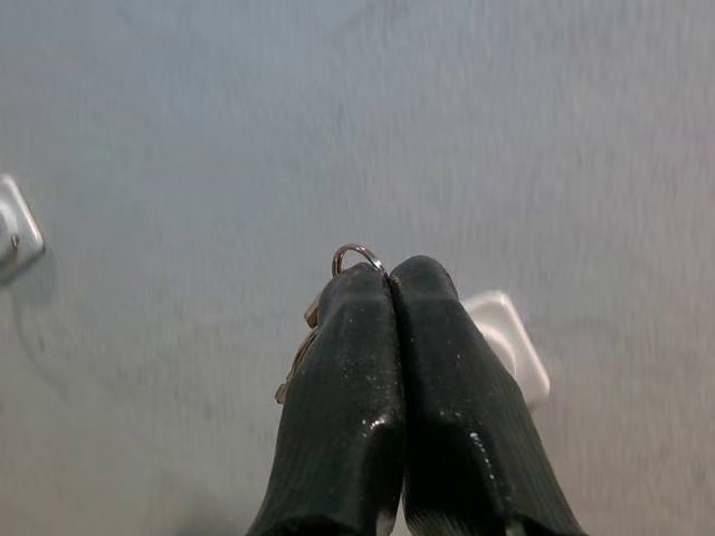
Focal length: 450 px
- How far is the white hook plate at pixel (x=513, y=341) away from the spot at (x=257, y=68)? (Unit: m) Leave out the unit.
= 0.141
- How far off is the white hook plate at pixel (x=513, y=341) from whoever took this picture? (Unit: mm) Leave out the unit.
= 155
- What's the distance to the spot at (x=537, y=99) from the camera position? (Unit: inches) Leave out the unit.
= 5.8
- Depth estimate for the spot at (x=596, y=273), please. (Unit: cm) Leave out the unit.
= 14.7
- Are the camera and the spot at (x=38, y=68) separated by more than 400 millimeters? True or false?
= false
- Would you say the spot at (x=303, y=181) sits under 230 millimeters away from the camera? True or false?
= true
